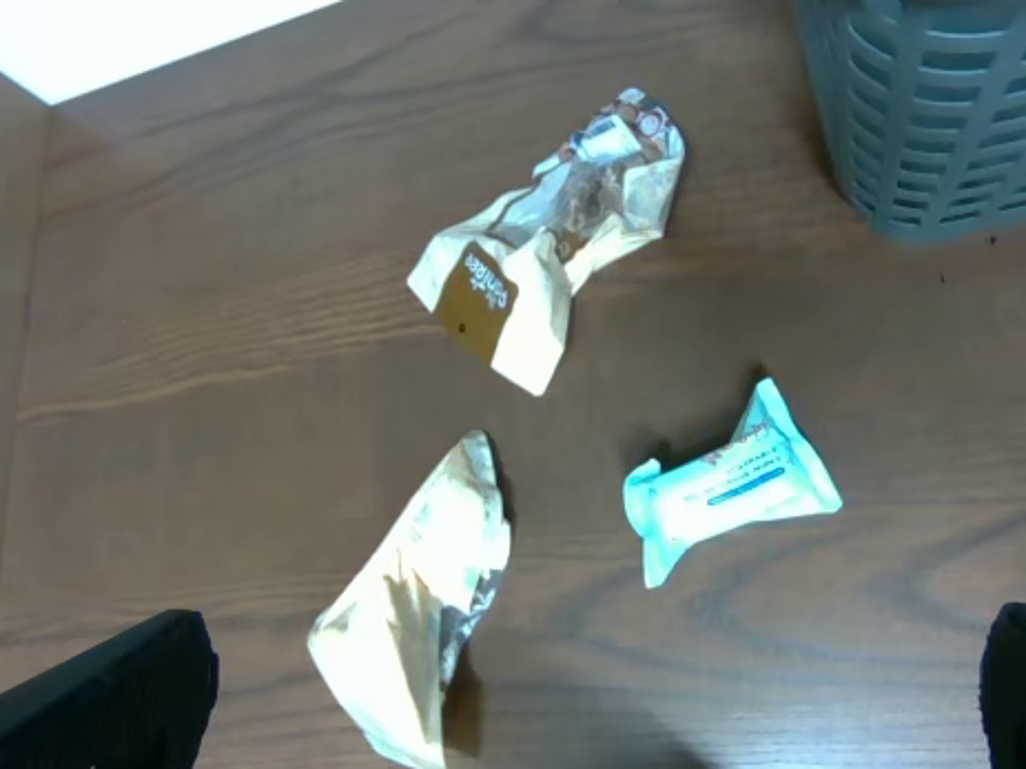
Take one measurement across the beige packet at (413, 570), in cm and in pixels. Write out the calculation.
Real span ≈ 18.1 cm
Endpoints: (373, 748), (438, 463)
Span in pixels = √((438 − 373)² + (748 − 463)²) = 292 px
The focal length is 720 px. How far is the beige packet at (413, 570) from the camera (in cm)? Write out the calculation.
Distance from the camera = focal length × real span / span in pixels = 720 × 18.1 / 292 = 44.6 cm
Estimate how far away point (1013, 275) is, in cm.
43.6
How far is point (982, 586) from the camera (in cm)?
40.1
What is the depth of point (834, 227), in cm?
47.5
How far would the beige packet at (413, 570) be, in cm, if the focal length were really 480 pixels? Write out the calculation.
Distance from the camera = focal length × real span / span in pixels = 480 × 18.1 / 292 = 29.8 cm
